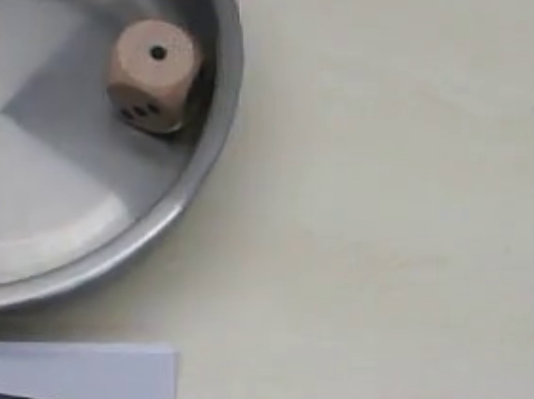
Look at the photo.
Question: How wide does the die at (154, 59) measure?
Answer: 1.2in

Question: Compute the depth of the die at (154, 59) in camera coordinates.
Answer: 13.0in

